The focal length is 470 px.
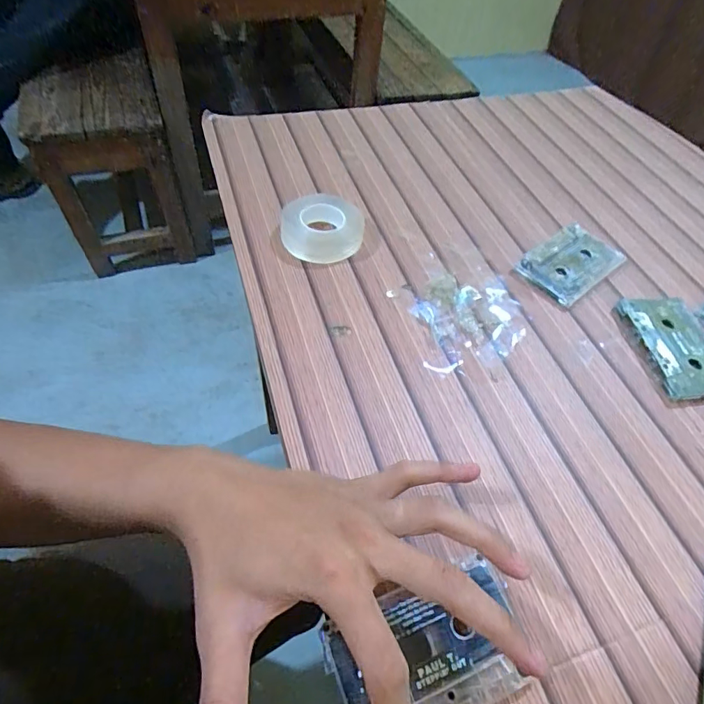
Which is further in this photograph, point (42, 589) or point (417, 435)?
point (42, 589)

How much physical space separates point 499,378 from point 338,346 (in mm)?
129

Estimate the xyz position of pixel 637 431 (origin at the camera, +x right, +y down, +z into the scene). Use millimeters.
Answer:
(212, 59, 347)

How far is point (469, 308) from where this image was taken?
0.40 metres

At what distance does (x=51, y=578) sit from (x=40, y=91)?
127.0cm

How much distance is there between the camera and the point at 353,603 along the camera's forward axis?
0.21 metres

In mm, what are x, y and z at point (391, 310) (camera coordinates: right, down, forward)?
(34, -36, 401)

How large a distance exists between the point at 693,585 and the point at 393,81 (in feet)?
5.17

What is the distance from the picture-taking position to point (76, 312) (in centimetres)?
139.6

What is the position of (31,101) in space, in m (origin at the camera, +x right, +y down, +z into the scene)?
(-0.828, -0.646, 1.204)

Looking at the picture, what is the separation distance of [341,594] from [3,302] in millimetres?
1624

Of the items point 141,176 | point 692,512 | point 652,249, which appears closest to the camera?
point 692,512

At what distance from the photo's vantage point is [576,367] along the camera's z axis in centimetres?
37.6

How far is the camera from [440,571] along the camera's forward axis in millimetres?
222

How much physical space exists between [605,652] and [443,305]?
25.9 cm

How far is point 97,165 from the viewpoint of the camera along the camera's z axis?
4.014 ft

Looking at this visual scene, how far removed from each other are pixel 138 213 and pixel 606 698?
1.50 meters

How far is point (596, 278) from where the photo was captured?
43.8 cm

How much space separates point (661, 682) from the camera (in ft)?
0.83

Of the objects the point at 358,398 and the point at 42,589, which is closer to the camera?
the point at 358,398

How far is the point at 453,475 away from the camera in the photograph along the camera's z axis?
0.899 ft

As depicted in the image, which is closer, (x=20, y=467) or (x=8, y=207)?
(x=20, y=467)

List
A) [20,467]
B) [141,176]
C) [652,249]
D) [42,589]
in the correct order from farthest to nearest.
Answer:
[141,176]
[652,249]
[42,589]
[20,467]
